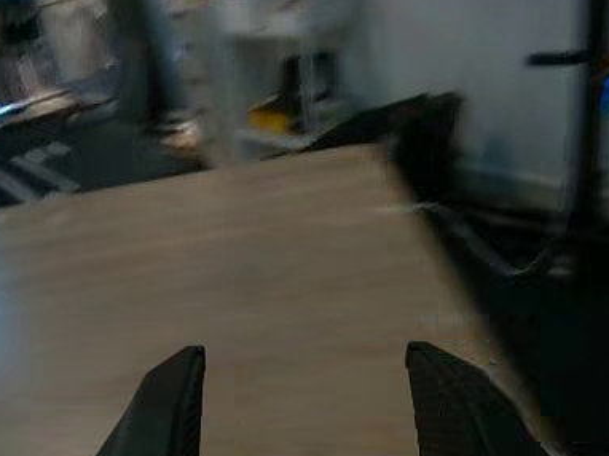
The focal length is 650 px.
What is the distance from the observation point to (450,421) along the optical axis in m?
0.087

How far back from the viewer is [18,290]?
1.696ft

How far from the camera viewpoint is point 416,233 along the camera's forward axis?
19.51 inches

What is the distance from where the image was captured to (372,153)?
0.703m

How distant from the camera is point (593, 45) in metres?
1.326

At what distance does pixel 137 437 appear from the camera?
2.99 inches
